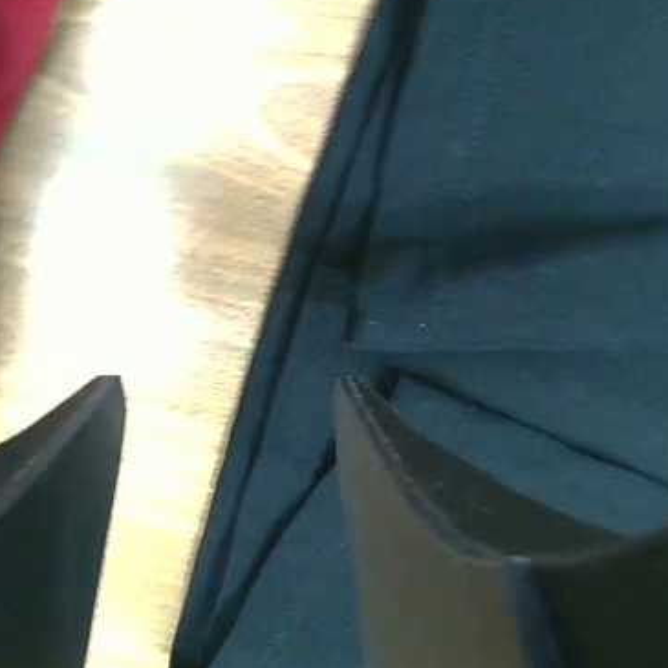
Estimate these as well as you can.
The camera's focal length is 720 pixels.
Input: Should the TCP slide left or right to align with the black cloth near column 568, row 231?
a: right
b: left
Output: a: right
Input: Depth to the black cloth, please.
a: 13.3 in
b: 7.1 in
Output: b: 7.1 in
